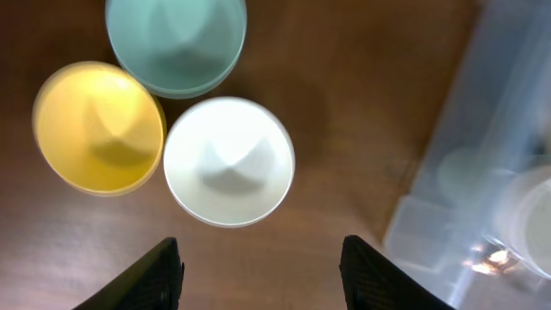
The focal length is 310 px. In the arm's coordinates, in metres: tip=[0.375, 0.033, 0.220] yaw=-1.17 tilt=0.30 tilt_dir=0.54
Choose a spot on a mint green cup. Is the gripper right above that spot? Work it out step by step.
Mint green cup: at (175, 11)
Where the gripper would land: (273, 144)
Gap right in the picture ≈ -0.097 m
Gap up in the picture ≈ 0.127 m
Picture right, in the arm's axes = (cos(yaw), sin(yaw)) = (cos(-1.17), sin(-1.17)) = (0.390, -0.921)
Picture up, in the arm's axes = (-sin(yaw), cos(yaw)) = (0.921, 0.390)
Move = gap right × picture right + gap up × picture up = -0.097 × (0.390, -0.921) + 0.127 × (0.921, 0.390) = (0.079, 0.139) m
Target = tip + move = (0.375, 0.033) + (0.079, 0.139) = (0.454, 0.172) m
Distance to move = √(0.079² + 0.139²) = 0.160 m
Lined up (within 0.02 m)? 0.160 ≥ 0.02, so no
